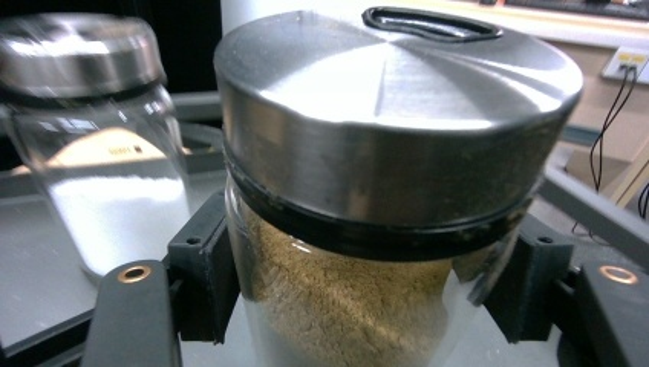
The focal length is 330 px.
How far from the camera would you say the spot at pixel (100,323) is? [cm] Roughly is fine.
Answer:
The depth is 6 cm.
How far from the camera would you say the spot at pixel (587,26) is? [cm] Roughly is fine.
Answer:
The depth is 106 cm.
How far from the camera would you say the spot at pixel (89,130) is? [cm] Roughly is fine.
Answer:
The depth is 14 cm.
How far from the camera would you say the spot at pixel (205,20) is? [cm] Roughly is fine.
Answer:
The depth is 131 cm.
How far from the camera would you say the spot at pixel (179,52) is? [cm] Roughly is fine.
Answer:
The depth is 134 cm.
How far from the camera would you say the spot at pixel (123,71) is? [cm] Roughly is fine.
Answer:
The depth is 13 cm.
